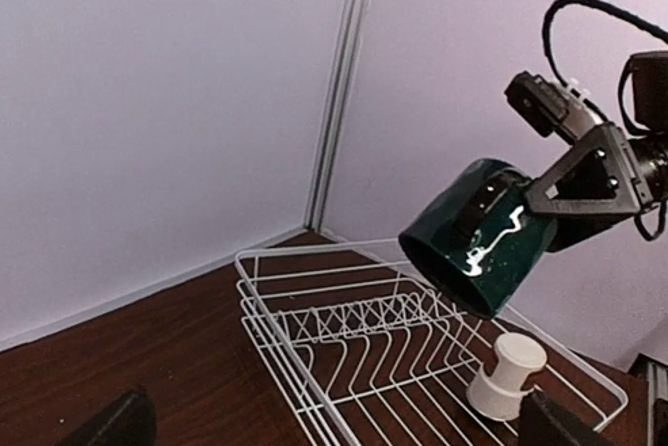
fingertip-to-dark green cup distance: 19 cm
